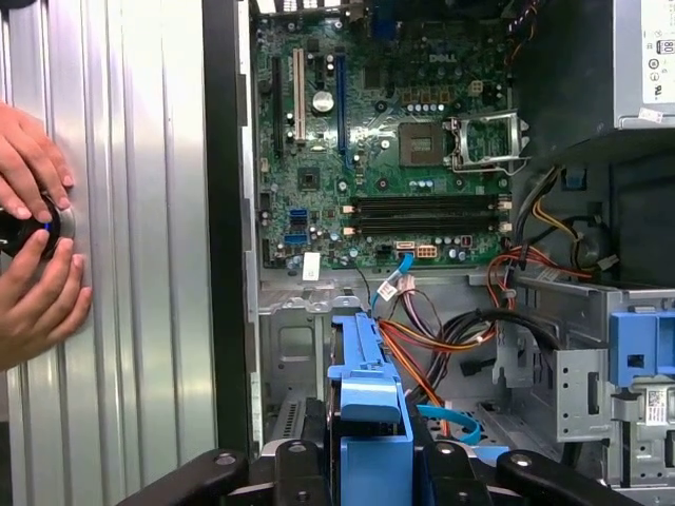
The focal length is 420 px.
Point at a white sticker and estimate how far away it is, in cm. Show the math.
Position in the image: (312, 258)
Endpoints: (311, 252), (311, 280)
Apparent span = 280 - 252 = 28 px
Physical span ≈ 2.5 cm
Distance = focal length · physical span / apparent span = 420 · 2.5 / 28 = 37.5 cm
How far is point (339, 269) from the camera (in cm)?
41.4
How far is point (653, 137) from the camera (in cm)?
29.2
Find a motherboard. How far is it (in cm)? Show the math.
Position in the image: (385, 118)
Endpoints: (386, 23), (389, 264)
Apparent span = √((389 - 386)² + (264 - 23)²) = 241 px
Physical span ≈ 23.3 cm
Distance = focal length · physical span / apparent span = 420 · 23.3 / 241 = 40.6 cm
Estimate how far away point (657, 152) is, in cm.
34.6
